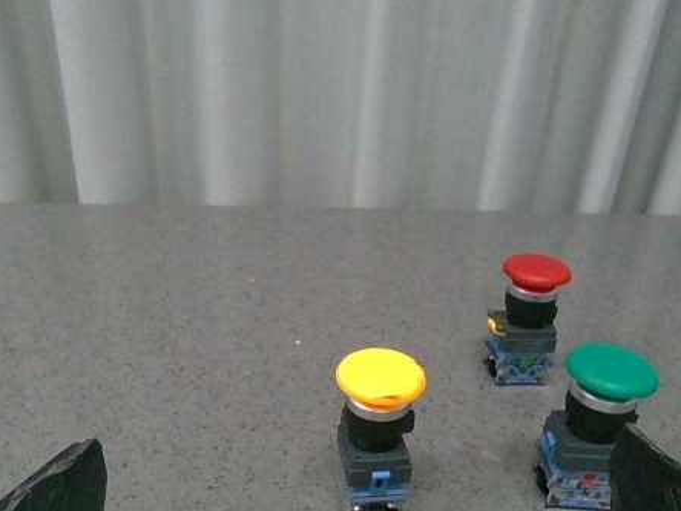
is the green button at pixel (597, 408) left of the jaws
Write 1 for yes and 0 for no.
0

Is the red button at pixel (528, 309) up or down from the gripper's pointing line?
down

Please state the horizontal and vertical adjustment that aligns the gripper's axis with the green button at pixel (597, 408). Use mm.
right: 125 mm, then down: 95 mm

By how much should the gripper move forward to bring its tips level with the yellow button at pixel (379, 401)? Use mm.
approx. 125 mm

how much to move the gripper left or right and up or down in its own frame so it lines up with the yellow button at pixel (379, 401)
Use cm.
right: 2.8 cm, then down: 8.3 cm

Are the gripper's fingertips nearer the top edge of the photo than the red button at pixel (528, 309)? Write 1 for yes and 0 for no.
0

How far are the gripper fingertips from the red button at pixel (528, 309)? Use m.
approx. 0.293 m

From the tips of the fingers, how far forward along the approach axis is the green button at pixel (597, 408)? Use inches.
approx. 5.3 in

